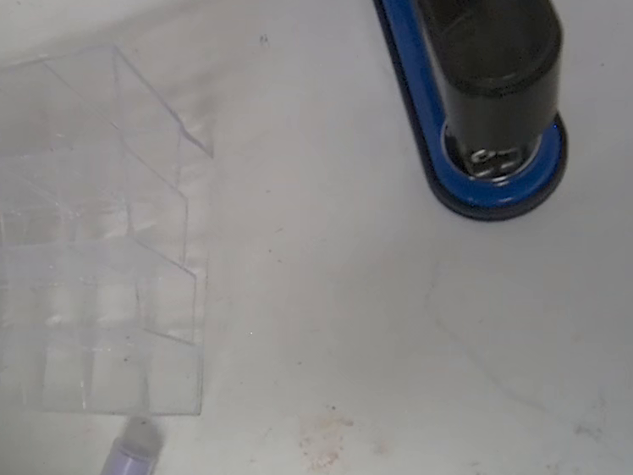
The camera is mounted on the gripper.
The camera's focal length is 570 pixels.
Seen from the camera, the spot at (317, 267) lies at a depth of 21 cm.
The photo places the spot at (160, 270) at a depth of 22 cm.
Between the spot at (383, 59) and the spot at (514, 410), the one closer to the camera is the spot at (514, 410).
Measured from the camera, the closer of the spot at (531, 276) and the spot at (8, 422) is the spot at (531, 276).
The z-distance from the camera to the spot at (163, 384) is 21 cm.
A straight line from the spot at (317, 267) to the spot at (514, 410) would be 7 cm long.
